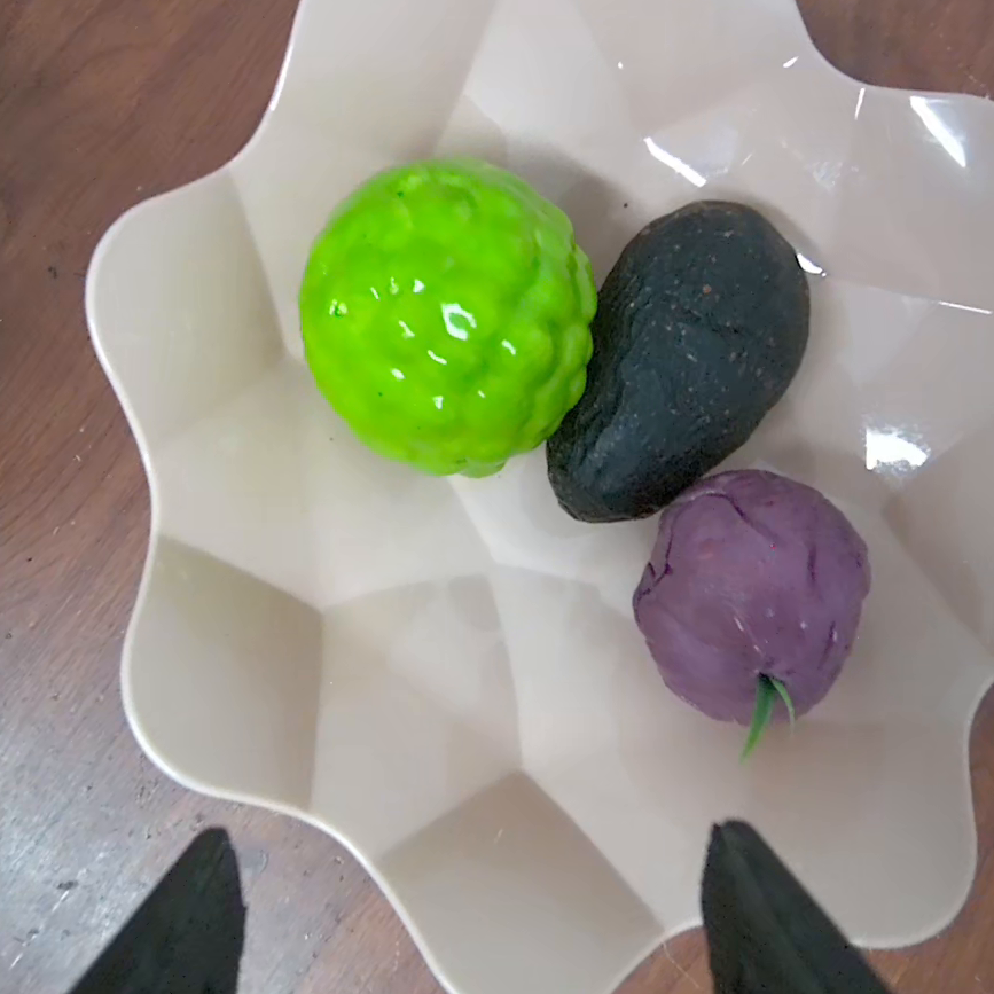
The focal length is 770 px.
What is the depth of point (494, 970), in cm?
16.9
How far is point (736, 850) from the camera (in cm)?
8.8
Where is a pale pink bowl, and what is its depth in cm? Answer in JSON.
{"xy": [610, 901], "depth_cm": 18.5}
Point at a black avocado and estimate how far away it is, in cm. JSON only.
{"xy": [687, 359], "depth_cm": 19.7}
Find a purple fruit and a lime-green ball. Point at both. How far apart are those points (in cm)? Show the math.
Purple fruit: at (753, 599), depth ≈ 17.8 cm
Lime-green ball: at (446, 337), depth ≈ 17.3 cm
Difference in the image plane ≈ 9.0 cm
Depth difference = 17.8 - 17.3 = 0.5 cm
Distance = √(difference in the image plane² + depth difference²) = √(9.0² + 0.5²) = 9.0 cm
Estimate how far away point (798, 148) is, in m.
0.226
